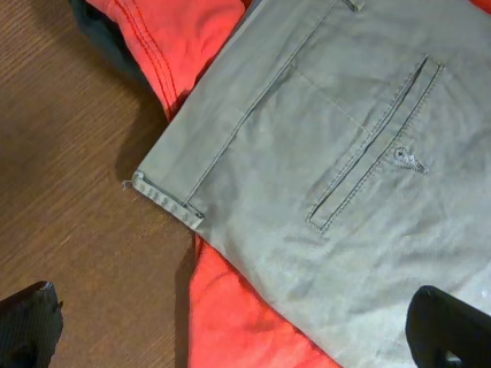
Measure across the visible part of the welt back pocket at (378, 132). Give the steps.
Real size: about 13.5 cm
Edge pixels: (312, 226), (430, 60)
Size in the image = sqrt((430 - 312)^2 + (226 - 60)^2) = 204 px
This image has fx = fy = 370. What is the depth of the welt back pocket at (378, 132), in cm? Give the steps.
Distance = focal length * real size / size in the image = 370 * 13.5 / 204 = 24.5 cm
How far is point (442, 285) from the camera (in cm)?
24.0
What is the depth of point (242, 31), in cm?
22.6
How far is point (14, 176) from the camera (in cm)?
24.3
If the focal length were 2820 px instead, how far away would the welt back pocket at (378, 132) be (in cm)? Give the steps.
Distance = focal length * real size / size in the image = 2820 * 13.5 / 204 = 186.6 cm
